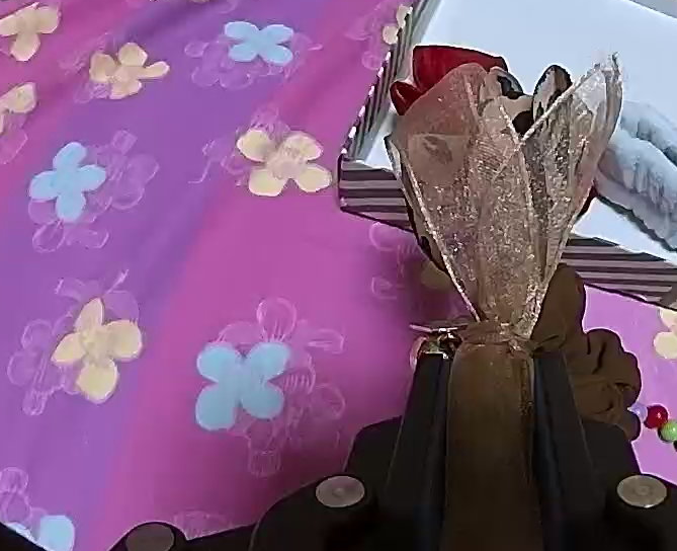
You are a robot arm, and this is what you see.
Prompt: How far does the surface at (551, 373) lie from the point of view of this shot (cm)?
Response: Close to 10.6 cm.

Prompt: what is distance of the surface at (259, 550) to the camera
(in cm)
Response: That's 7.5 cm.

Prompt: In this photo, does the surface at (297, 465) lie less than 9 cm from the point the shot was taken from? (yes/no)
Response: No.

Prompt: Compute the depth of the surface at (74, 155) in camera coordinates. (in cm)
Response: I'd estimate 28.2 cm.

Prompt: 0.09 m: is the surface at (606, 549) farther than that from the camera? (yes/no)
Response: No.

